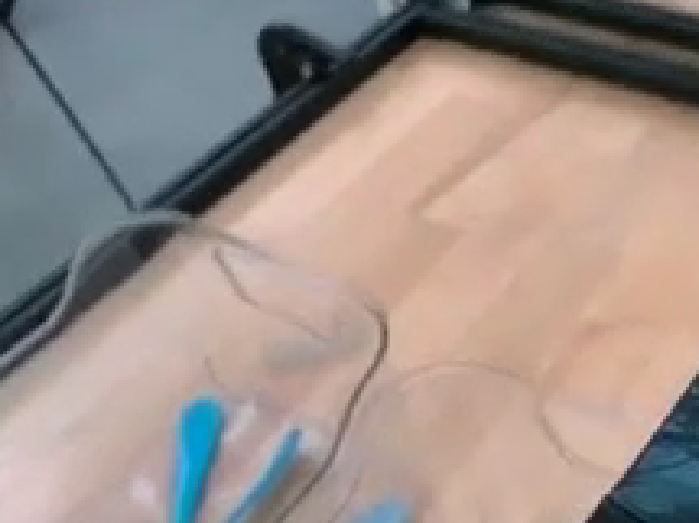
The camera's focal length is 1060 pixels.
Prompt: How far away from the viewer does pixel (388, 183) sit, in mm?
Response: 660 millimetres

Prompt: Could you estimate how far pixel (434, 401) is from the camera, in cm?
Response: 52 centimetres

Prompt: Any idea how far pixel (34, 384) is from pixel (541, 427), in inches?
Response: 11 inches

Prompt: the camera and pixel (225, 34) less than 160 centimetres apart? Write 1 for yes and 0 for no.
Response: 0

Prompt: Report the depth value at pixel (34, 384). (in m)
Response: 0.61 metres

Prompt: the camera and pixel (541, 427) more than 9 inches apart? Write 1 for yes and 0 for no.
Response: 1

